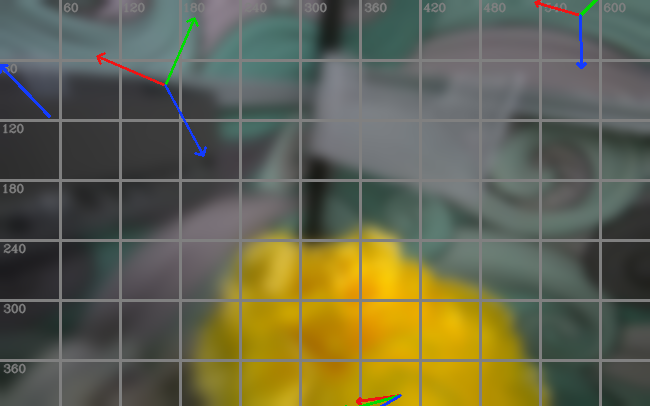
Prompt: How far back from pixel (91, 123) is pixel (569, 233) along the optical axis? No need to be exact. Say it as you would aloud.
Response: Twenty-five centimetres

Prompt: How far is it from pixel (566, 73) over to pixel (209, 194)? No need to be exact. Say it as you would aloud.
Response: Fifty centimetres

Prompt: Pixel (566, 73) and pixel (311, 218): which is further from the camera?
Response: Pixel (311, 218)

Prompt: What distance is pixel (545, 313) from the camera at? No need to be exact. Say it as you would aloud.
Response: Forty centimetres

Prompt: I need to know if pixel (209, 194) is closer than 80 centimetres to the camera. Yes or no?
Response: Yes

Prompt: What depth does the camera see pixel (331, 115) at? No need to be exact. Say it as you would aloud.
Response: Forty centimetres

